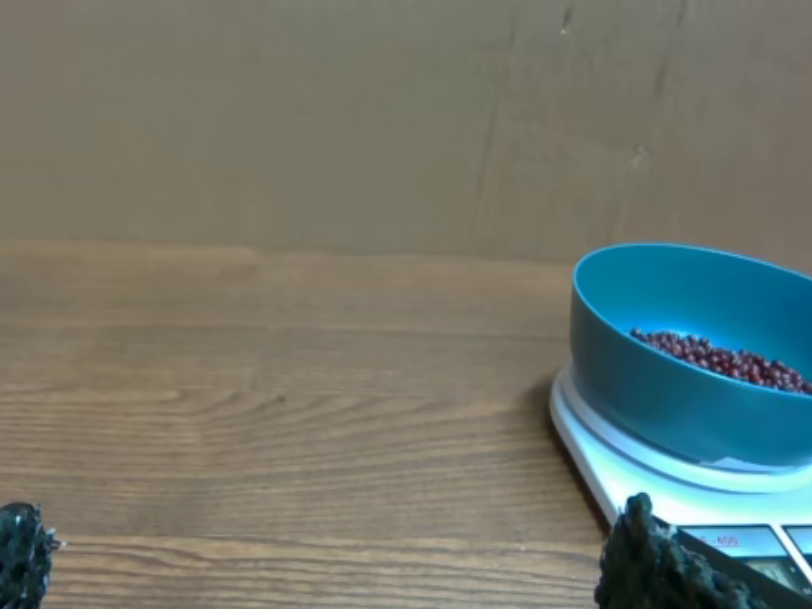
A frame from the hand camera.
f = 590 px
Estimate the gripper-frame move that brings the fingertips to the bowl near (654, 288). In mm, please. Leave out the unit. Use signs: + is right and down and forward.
215, 78, 299
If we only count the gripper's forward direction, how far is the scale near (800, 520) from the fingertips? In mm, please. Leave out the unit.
154
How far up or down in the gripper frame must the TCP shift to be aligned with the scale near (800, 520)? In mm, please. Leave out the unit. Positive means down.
146
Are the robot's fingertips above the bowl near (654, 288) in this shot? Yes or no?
No
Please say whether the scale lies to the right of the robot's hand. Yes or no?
Yes
